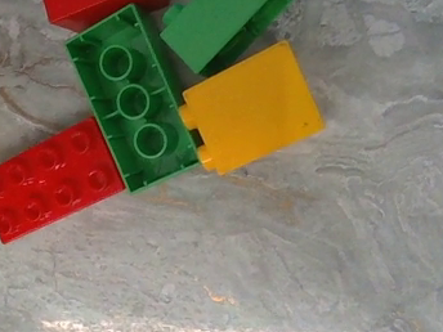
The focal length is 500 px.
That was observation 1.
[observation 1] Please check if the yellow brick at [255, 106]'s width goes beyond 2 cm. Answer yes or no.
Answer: Yes
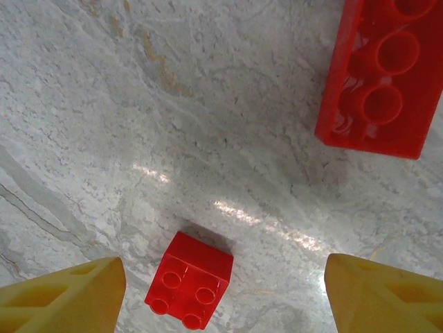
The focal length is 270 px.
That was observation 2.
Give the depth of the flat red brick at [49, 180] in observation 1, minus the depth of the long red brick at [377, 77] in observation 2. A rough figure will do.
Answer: 12 cm
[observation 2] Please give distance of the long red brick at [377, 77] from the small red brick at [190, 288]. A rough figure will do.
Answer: ~11 cm
